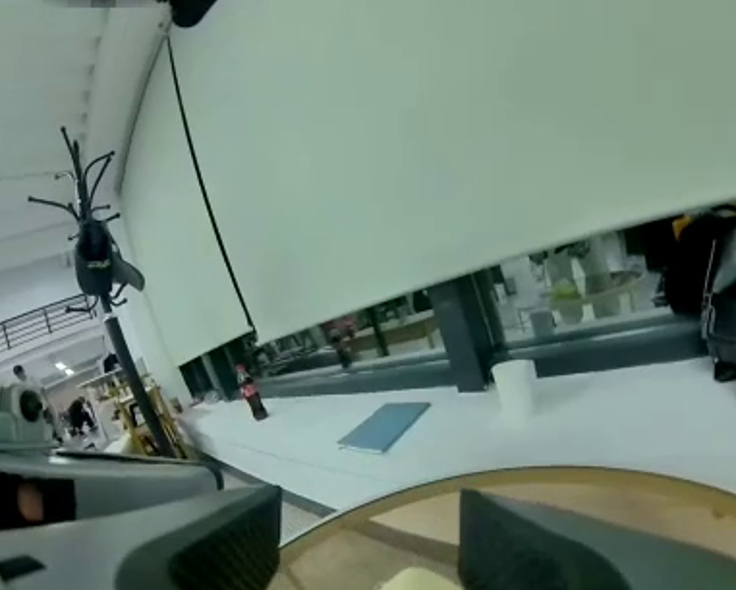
(1) How much distance separates the camera from the surface at [126, 246]?
(A) 113 centimetres (B) 232 centimetres
Solution: B
(2) Depth-wise, which is further back, the surface at [302, 583] or the surface at [369, 478]?
(A) the surface at [369, 478] (B) the surface at [302, 583]
Solution: A
(3) how far away is the surface at [259, 269] from the camera in this shot
(A) 160 centimetres (B) 103 centimetres (C) 249 centimetres
Solution: B
(4) What's the difference between how far the surface at [184, 122] is and how far the surface at [395, 109] is from the camera?
(A) 98 centimetres (B) 160 centimetres (C) 60 centimetres (D) 37 centimetres
Solution: C
(5) I'd like the distance from the camera to the surface at [435, 283].
(A) 62 centimetres (B) 89 centimetres
Solution: A
(6) Tell me the distance between the surface at [435, 283] and the surface at [302, 583].
(A) 29 centimetres (B) 57 centimetres
Solution: B
(7) Determine the distance from the surface at [126, 246] to the surface at [259, 269].
(A) 621 centimetres (B) 378 centimetres (C) 1020 centimetres (D) 230 centimetres
Solution: D
